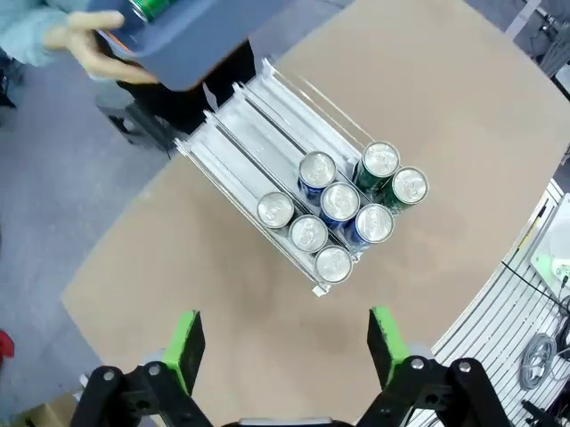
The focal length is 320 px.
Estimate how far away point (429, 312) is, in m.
0.52
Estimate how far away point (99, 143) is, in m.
1.60
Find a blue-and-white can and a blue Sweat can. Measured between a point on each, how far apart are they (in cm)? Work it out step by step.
Blue-and-white can: at (317, 168), depth ~ 42.4 cm
Blue Sweat can: at (370, 227), depth ~ 40.6 cm
Gap in the image plane ~ 10.3 cm
Depth gap = 42.4 - 40.6 = 1.8 cm
Distance = sqrt(gap in the image plane**2 + depth gap**2) = sqrt(10.3**2 + 1.8**2) = 10.5 cm
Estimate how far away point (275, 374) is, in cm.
52.5
